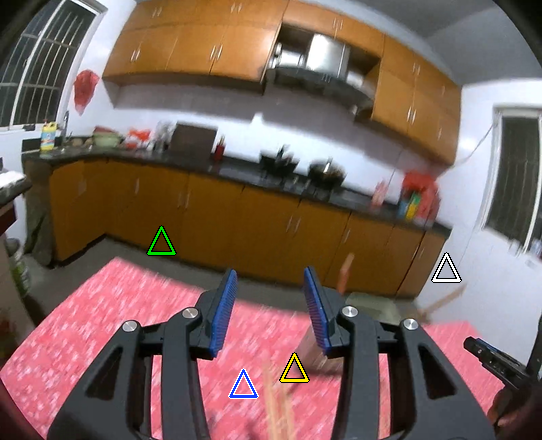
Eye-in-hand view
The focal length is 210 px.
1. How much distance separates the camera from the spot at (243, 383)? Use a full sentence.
In camera coordinates, the spot at (243, 383) has a depth of 0.25 m.
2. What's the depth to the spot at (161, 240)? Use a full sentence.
Looking through the camera, the spot at (161, 240) is about 1.43 m away.
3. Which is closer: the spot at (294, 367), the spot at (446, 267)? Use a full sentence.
For the spot at (294, 367) versus the spot at (446, 267), closer to the camera is the spot at (294, 367).
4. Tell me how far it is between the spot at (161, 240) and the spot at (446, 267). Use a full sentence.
A string stretched from the spot at (161, 240) to the spot at (446, 267) would measure 2.51 m.
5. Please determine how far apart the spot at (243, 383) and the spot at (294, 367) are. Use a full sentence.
The spot at (243, 383) and the spot at (294, 367) are 0.09 m apart.
